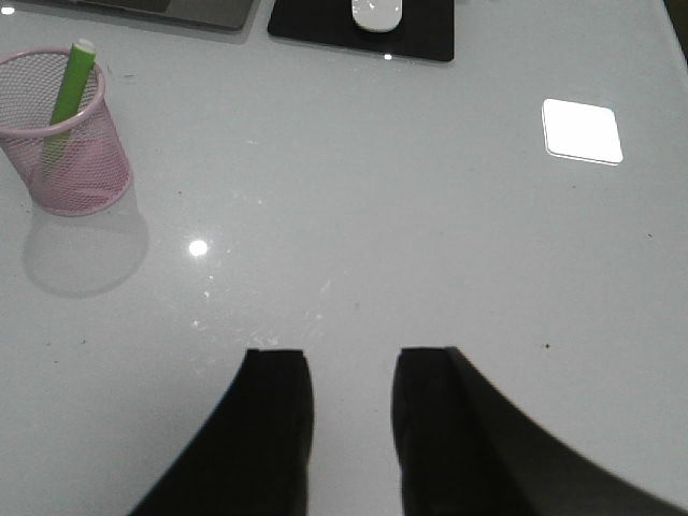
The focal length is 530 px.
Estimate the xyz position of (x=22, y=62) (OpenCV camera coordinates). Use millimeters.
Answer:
(-235, -135, 393)

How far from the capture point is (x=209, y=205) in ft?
1.487

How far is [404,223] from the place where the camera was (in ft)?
1.517

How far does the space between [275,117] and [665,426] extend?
1.358 ft

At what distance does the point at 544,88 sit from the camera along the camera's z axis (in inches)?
22.66

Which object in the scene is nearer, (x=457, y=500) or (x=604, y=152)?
(x=457, y=500)

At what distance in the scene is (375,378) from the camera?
0.385 m

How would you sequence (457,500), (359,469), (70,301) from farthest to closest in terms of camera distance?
(70,301) → (359,469) → (457,500)

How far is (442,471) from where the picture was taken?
7.8 cm

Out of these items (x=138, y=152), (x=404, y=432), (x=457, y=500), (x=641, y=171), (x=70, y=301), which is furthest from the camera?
(x=641, y=171)

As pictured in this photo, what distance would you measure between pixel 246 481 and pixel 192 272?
0.360 m

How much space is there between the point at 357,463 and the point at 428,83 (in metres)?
0.389

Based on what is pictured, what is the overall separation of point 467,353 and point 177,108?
348mm

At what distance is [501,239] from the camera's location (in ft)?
1.517

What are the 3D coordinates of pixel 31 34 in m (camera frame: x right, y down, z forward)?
(-0.317, -0.216, 0.547)

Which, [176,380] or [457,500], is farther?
[176,380]

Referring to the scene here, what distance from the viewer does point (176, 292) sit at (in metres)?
0.407

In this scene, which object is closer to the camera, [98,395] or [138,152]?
[98,395]

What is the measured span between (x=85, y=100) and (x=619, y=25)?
0.610 meters

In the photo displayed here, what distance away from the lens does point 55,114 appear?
39.6 centimetres

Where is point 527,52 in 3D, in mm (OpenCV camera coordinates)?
(213, -220, 608)

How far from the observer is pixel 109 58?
1.764ft

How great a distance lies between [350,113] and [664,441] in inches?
14.97
